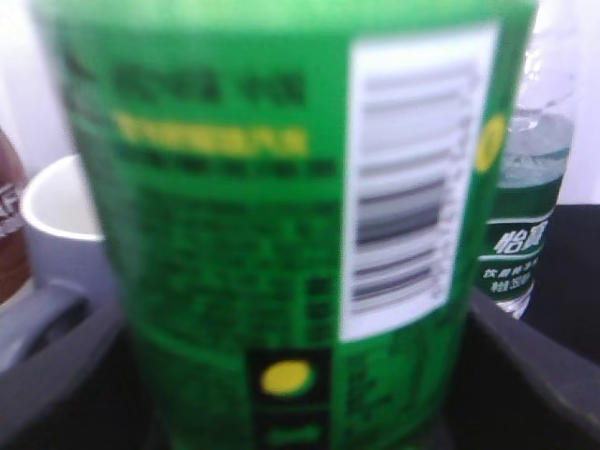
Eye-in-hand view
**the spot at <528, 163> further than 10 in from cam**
nope

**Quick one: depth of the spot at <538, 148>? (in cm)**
15.7 cm

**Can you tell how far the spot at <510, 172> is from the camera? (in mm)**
155 mm

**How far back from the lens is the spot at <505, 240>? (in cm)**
16.4 cm

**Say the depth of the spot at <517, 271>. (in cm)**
17.1 cm

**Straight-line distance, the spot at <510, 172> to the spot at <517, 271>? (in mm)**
40 mm

